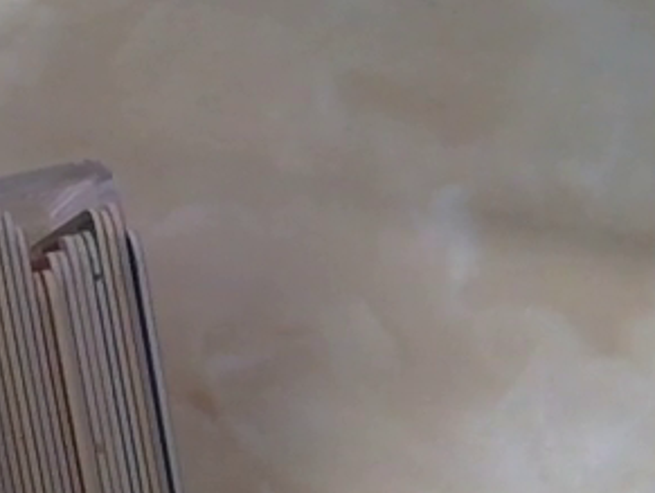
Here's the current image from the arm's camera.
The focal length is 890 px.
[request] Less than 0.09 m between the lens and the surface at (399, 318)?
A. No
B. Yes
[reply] A
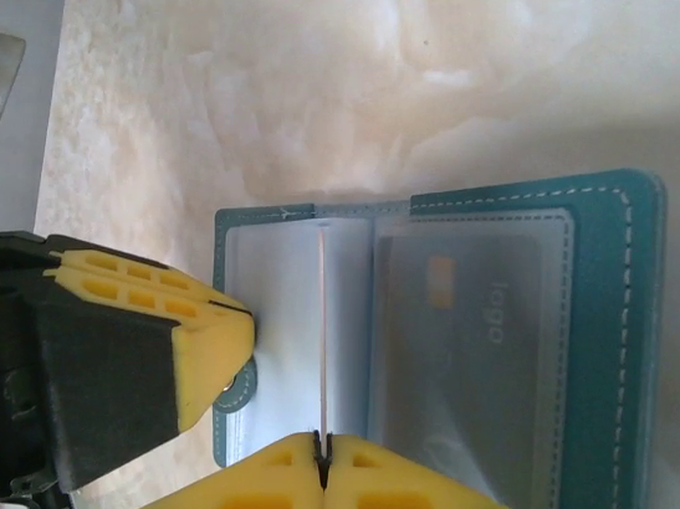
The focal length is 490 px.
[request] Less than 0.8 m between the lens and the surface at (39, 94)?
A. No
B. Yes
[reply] B
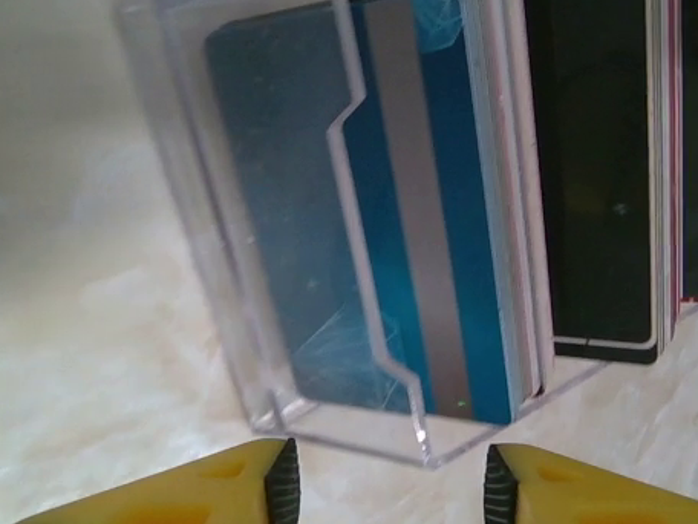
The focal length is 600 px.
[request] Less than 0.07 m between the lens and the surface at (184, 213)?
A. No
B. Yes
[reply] A
